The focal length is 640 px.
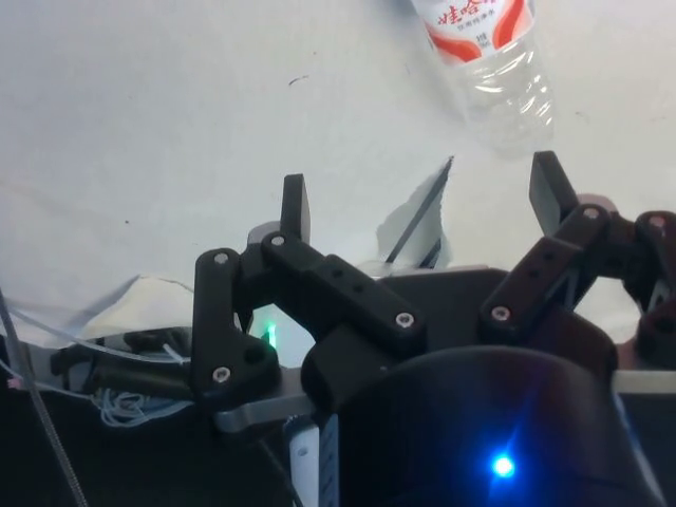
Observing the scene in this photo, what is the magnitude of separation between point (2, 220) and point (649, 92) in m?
0.539

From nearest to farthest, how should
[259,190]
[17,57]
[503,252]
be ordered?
[17,57] → [259,190] → [503,252]

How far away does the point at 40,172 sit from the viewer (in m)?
0.511

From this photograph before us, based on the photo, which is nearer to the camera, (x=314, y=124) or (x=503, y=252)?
(x=314, y=124)

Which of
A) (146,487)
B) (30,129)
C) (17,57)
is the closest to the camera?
(17,57)

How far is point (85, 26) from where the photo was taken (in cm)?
40.8

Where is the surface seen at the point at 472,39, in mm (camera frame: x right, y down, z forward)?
(75, -128, 367)

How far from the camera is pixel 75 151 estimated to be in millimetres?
496

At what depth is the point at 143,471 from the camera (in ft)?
2.777

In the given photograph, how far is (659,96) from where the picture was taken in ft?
1.662

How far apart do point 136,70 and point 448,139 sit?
9.55 inches

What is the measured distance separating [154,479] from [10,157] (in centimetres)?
49.8

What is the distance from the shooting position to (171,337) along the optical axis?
723 mm

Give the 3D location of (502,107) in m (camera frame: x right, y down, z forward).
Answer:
(0.104, -0.101, 0.414)

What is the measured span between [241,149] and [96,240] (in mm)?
178

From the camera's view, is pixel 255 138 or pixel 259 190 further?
pixel 259 190

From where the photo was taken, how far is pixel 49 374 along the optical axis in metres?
0.787

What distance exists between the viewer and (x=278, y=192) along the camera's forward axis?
556mm

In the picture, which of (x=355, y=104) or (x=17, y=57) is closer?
(x=17, y=57)

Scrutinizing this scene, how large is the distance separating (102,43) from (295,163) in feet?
0.557

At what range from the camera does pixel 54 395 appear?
839 millimetres

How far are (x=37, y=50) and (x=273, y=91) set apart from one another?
15.5 centimetres

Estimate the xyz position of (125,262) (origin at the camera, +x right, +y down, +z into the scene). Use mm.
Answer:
(-206, -2, 620)
